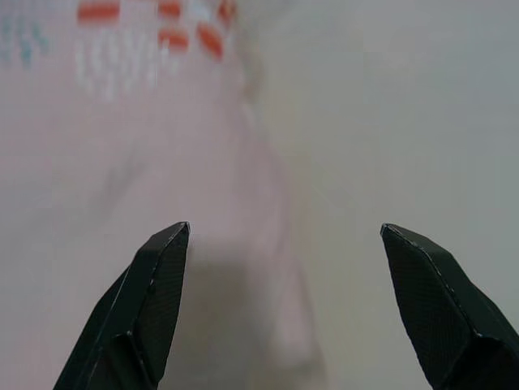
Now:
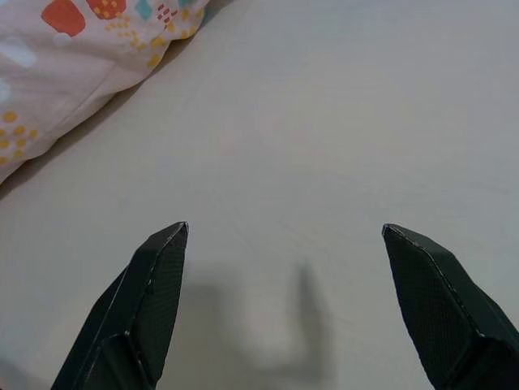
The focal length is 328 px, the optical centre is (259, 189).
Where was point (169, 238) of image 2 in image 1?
on the gripper
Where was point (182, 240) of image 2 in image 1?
on the gripper
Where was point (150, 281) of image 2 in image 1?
on the gripper
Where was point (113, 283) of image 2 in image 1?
on the gripper
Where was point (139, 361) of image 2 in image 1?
on the gripper
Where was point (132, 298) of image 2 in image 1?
on the gripper
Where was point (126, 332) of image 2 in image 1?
on the gripper
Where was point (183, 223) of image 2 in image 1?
on the gripper
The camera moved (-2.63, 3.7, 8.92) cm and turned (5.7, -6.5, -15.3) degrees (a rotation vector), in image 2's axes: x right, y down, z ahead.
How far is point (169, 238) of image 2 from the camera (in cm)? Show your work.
Same point in image 1: it moves with the camera, so can't triangulate
Depth ≈ 9.6 cm
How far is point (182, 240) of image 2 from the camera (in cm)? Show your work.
Same point in image 1: it moves with the camera, so can't triangulate
Depth ≈ 10.6 cm
